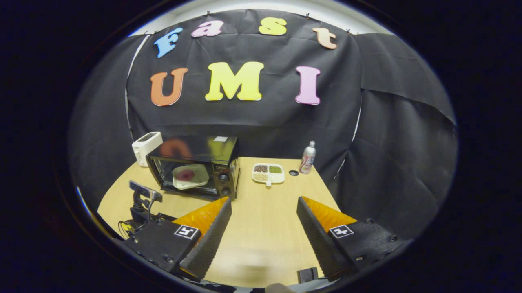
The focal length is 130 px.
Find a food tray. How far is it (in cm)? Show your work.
Position in the image: (267, 175)
Endpoints: (252, 173), (284, 176)
Apparent size = √((284 − 252)² + (176 − 173)²) = 32 px
True size ≈ 15.7 cm
Distance from the camera = focal length × true size ÷ apparent size = 130 × 15.7 ÷ 32 = 63.8 cm
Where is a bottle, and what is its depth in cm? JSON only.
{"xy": [308, 154], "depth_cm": 61.1}
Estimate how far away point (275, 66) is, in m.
0.632
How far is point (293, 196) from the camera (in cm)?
49.5
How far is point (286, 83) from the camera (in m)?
0.677
